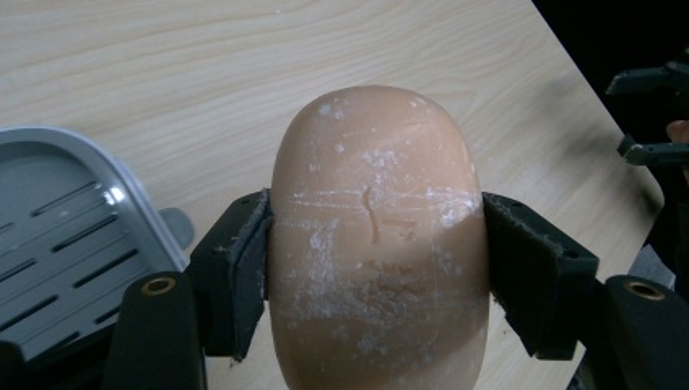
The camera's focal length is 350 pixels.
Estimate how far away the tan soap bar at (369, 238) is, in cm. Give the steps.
Real size: about 4.9 cm
Edge pixels: (270, 238), (485, 238)
Size in the image = 485 - 270 = 215 px
Distance from the camera = focal length * real size / size in the image = 350 * 4.9 / 215 = 8.0 cm
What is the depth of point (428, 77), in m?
0.322
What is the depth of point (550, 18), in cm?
48.1
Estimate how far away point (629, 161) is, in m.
0.312
